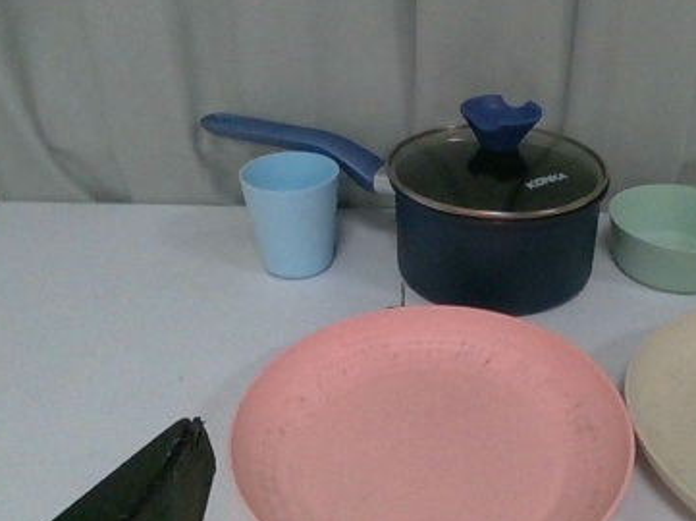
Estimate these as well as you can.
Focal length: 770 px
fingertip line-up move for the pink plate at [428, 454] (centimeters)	left 1.4 / down 25.4
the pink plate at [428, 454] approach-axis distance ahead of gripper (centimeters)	25.9
